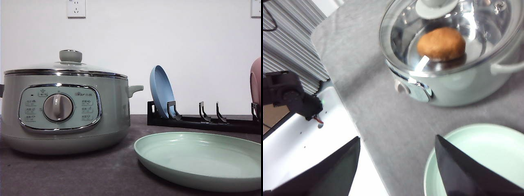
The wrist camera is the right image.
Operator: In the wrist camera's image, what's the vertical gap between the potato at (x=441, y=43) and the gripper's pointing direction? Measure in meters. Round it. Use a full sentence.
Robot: The TCP, moving up or down in the tool frame to center on the potato at (x=441, y=43), needs to go 0.04 m up.
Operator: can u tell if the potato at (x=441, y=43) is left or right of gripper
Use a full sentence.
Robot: The lateral correction needed for the potato at (x=441, y=43) is to the right.
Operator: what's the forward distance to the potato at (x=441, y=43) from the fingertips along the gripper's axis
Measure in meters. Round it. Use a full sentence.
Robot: The along-axis distance from the fingertips to the potato at (x=441, y=43) works out to 0.25 m.
